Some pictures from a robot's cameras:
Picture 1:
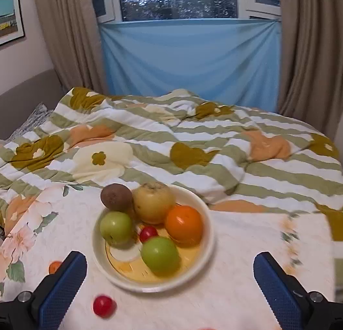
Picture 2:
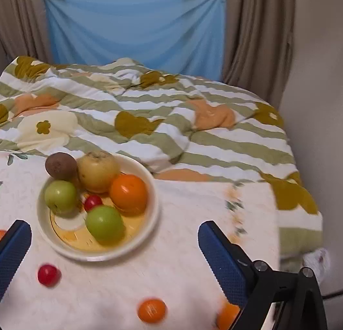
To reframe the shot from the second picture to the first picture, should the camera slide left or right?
left

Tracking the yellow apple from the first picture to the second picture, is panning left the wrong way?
no

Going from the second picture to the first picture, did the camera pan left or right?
left

